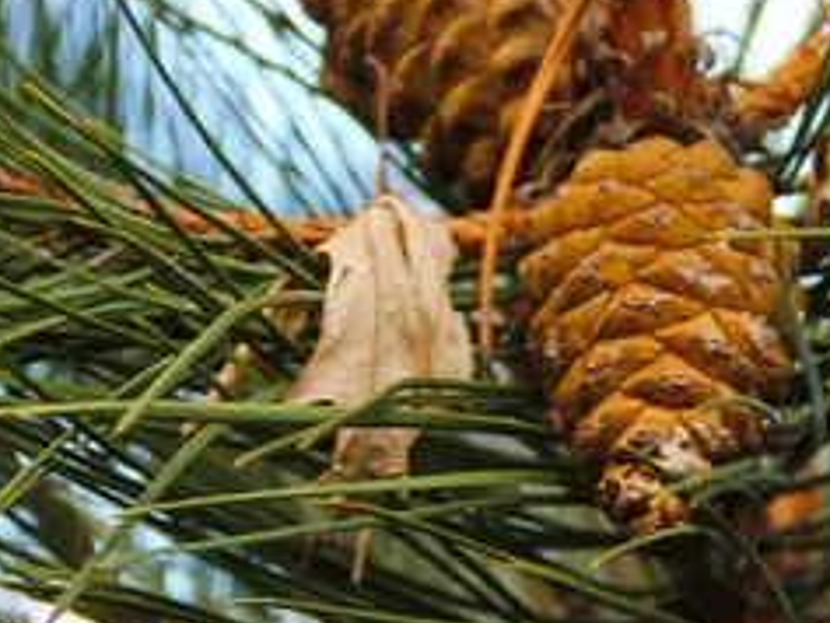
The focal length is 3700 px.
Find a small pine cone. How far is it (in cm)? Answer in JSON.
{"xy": [656, 320], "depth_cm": 49.5}
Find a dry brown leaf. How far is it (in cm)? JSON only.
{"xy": [383, 327], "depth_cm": 48.6}
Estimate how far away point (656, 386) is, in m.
0.489
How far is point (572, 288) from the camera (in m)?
0.506
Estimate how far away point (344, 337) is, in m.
0.483
